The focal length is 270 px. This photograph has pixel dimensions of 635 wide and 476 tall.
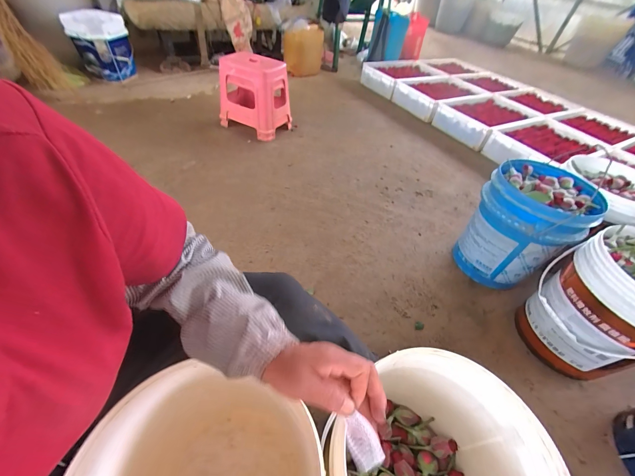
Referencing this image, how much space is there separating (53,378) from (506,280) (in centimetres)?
113.8

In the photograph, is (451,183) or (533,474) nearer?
(533,474)

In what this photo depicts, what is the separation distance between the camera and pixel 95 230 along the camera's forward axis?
0.195 metres

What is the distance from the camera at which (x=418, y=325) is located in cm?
85.8

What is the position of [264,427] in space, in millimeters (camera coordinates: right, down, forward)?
(-117, 421, 608)

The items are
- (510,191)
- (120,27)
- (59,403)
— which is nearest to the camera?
(59,403)

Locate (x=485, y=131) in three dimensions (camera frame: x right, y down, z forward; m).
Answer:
(1.006, -0.639, 1.645)

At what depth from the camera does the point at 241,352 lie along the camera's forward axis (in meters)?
0.305

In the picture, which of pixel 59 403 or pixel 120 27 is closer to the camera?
pixel 59 403

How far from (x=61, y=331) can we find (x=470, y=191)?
1577 mm

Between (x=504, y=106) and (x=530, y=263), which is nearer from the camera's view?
(x=530, y=263)

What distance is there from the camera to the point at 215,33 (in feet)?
6.325

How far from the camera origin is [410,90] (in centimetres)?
186.2

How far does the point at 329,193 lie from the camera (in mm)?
1257

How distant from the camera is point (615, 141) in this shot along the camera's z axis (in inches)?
70.71

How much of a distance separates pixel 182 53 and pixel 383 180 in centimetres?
194.8

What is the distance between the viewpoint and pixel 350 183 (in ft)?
4.547

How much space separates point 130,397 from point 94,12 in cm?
218.5

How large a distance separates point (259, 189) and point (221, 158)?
33.3cm

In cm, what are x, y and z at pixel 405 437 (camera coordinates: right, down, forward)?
(18.8, 42.8, 58.9)

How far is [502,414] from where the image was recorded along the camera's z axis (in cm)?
43.6

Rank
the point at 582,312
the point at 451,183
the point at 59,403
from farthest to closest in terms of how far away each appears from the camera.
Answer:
the point at 451,183 → the point at 582,312 → the point at 59,403

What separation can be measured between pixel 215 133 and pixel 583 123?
94.75 inches
